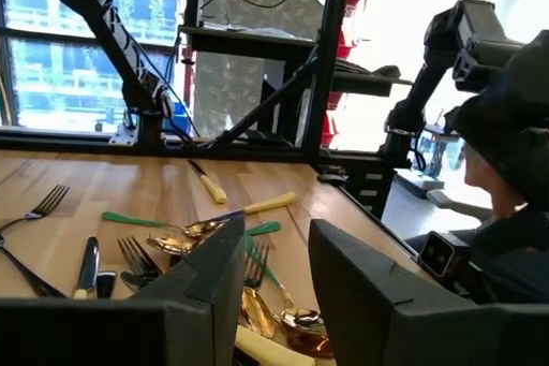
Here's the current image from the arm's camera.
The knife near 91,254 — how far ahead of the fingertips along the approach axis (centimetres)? 24 cm
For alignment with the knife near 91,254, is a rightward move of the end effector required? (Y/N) N
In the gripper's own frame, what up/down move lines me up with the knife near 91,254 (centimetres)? 16 cm down
